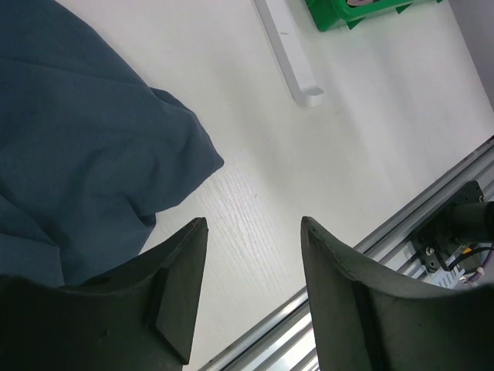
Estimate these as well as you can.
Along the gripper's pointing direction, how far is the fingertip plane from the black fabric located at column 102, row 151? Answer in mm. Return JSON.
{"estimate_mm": 106}

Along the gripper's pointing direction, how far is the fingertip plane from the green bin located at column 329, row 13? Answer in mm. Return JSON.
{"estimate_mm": 348}

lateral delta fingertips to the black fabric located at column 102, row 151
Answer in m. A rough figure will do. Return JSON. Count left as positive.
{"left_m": 0.13}

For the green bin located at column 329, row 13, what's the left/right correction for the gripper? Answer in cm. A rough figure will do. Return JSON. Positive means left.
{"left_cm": -10}

